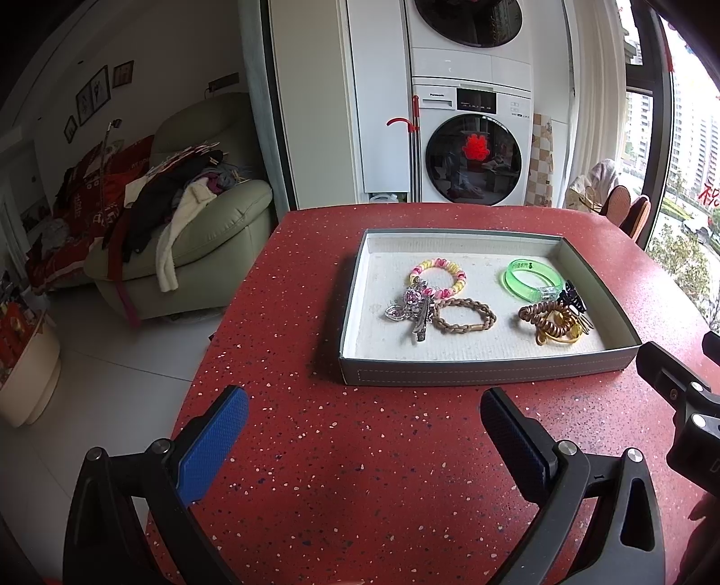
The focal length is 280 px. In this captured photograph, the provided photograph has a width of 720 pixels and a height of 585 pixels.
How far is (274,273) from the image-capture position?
36.7cm

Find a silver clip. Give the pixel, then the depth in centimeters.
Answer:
[411,312], 26.8 centimeters

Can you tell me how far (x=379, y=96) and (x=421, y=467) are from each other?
1376 millimetres

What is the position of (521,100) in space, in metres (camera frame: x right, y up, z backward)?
(0.752, 0.982, -0.874)

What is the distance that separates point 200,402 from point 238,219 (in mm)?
754

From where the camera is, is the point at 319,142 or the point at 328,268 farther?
the point at 319,142

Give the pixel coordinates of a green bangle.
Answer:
(528, 279)

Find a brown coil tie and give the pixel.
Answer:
(549,317)

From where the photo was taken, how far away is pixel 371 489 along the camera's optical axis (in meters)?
0.155

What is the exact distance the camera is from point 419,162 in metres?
1.031

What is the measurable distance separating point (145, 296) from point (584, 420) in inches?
53.71

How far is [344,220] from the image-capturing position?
1.563ft

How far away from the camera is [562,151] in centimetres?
110.2

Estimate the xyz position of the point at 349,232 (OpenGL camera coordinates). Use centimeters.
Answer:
(-2.2, 12.1, -43.6)

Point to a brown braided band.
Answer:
(463, 315)

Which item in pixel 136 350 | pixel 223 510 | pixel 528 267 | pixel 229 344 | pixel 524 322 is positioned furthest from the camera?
pixel 136 350

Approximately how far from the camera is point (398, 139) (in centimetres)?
114.9

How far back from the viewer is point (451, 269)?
319mm

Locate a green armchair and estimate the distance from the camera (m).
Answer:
[202, 233], 0.817 m

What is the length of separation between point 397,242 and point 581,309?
0.246 m

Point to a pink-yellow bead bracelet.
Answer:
[438, 274]

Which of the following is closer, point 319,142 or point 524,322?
point 524,322

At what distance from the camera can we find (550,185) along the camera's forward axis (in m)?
1.169
